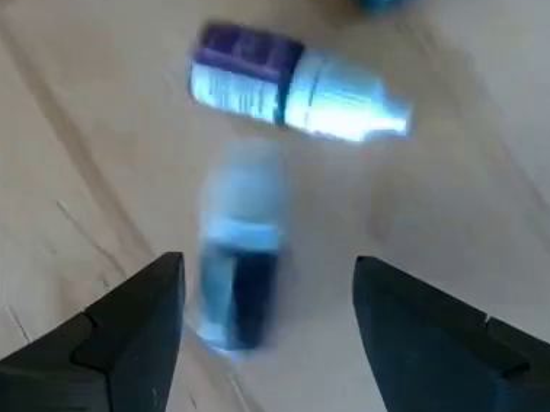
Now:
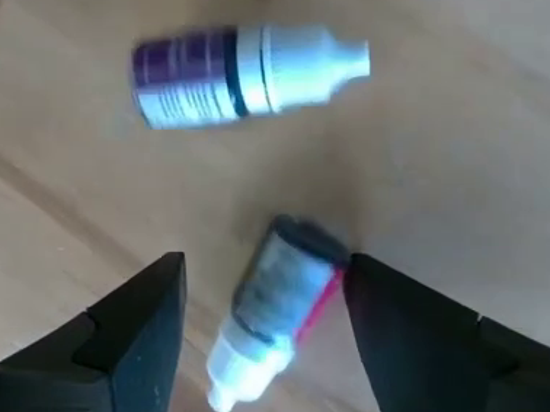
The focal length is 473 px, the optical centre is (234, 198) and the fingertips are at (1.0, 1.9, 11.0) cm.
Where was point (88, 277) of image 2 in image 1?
[80, 217]
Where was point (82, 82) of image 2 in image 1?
[144, 36]
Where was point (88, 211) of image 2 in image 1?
[98, 151]
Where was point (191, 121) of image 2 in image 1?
[230, 106]
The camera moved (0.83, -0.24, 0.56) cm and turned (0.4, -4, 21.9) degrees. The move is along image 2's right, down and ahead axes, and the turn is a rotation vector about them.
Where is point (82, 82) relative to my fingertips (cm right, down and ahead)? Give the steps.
Match in image 1: (144, 36)
Lens distortion: small
With the camera's turn undone = (144, 36) rotated by (-0.4, 4, -21.9) degrees = (125, 80)
Parallax in x = 125 - 82 = 43 px
Pixels from centre = 125 - 234 = -109 px
Depth = (focal length * move right - pixels from centre * move ahead) / parallax = (473 * 0.83 - (-109) * 0.56) / 43 = (392.59 - (-61.04)) / 43 = 453.63 / 43 = 10.5 cm
Right of the camera = (x - centre x) * depth / focal length = (82 - 234) * 10.5 / 473 = -3.4 cm
Down from the camera = (y - centre y) * depth / focal length = (82 - 198) * 10.5 / 473 = -2.6 cm
Offset = (right, down, depth) - fingertips = (-3.4, -2.6, 10.5) - (1.0, 1.9, 11.0) = (-4.4, -4.5, -0.5) cm
Between the fingers? no
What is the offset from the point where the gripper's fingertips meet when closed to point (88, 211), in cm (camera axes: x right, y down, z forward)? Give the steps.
Match in image 1: (98, 151)
Lens distortion: small
With the camera's turn undone = (98, 151) rotated by (-0.4, 4, -21.9) degrees = (125, 202)
Parallax in x = 125 - 88 = 37 px
Pixels from centre = 125 - 234 = -109 px
Depth = (focal length * move right - pixels from centre * move ahead) / parallax = (473 * 0.83 - (-109) * 0.56) / 37 = (392.59 - (-61.04)) / 37 = 453.63 / 37 = 12.3 cm
Right of the camera = (x - centre x) * depth / focal length = (88 - 234) * 12.3 / 473 = -3.8 cm
Down from the camera = (y - centre y) * depth / focal length = (211 - 198) * 12.3 / 473 = 0.3 cm
Offset = (right, down, depth) - fingertips = (-3.8, 0.3, 12.3) - (1.0, 1.9, 11.0) = (-4.8, -1.6, 1.3) cm
Between the fingers? no
